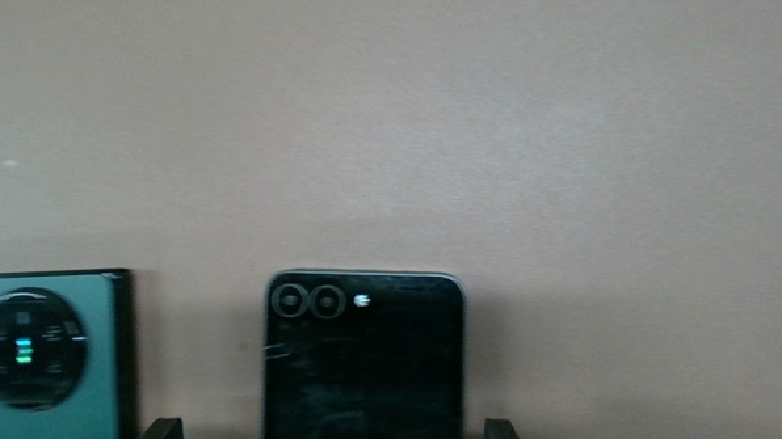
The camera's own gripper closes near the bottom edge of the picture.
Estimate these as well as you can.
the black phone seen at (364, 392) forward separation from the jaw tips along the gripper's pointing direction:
1.3 centimetres
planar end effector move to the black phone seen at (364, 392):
right by 1.0 centimetres; up by 0.8 centimetres
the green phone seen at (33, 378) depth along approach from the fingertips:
2.9 centimetres
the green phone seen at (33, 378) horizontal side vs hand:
left
